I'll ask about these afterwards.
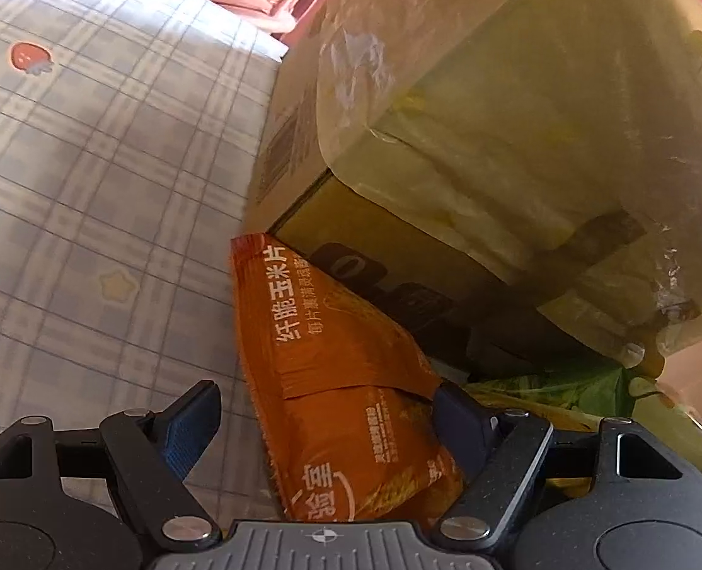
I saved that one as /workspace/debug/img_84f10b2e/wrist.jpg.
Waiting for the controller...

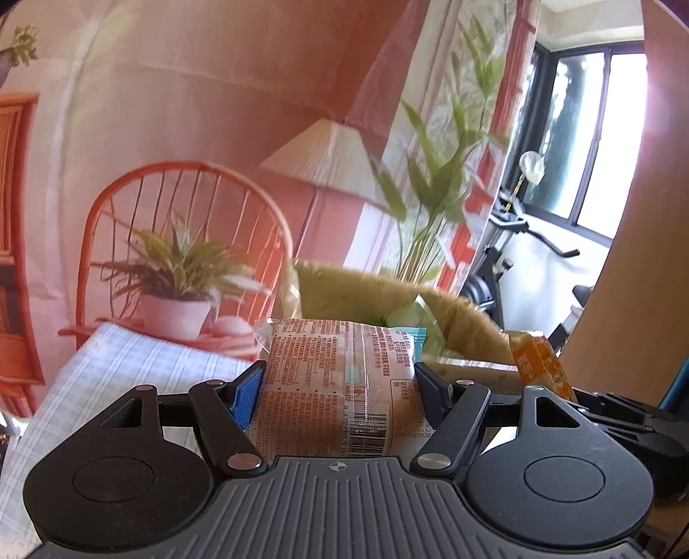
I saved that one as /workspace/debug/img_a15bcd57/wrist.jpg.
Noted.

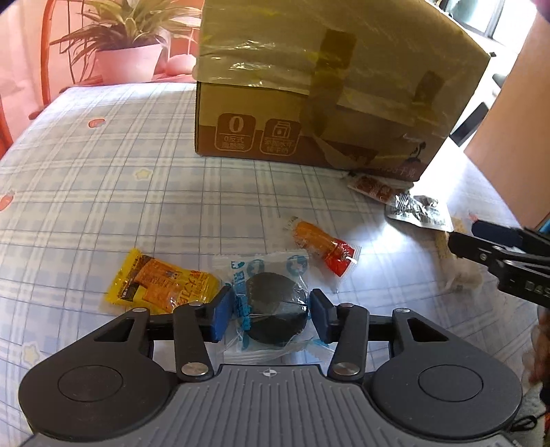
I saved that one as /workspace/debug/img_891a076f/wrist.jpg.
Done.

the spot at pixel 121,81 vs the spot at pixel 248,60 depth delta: 222 mm
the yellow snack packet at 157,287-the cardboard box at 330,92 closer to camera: The yellow snack packet
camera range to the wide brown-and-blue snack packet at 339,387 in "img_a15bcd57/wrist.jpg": 124 mm
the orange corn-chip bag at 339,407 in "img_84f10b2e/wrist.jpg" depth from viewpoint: 134 mm
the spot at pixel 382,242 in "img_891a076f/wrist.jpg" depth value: 231 mm
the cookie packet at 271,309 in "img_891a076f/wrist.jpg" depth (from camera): 125 mm
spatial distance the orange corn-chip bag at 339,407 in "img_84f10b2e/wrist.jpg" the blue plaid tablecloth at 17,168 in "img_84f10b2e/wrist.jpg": 163 mm
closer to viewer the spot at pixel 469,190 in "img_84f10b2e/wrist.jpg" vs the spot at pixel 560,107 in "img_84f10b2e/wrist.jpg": The spot at pixel 560,107 in "img_84f10b2e/wrist.jpg"
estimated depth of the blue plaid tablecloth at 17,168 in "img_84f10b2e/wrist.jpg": 156 mm
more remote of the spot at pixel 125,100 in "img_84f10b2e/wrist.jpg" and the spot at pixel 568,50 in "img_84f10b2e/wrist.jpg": The spot at pixel 125,100 in "img_84f10b2e/wrist.jpg"
